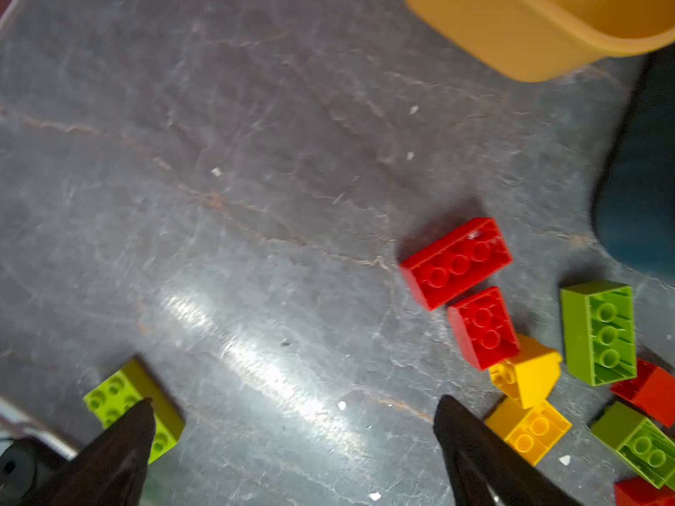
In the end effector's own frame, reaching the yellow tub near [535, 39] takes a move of 5.1 inches to the right, 4.5 inches up and 4.6 inches forward.
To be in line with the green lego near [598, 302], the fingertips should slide 8.5 inches to the right.
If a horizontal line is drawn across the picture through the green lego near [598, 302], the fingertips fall below it.
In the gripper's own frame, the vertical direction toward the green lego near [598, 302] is down.
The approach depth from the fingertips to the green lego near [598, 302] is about 3.9 inches.
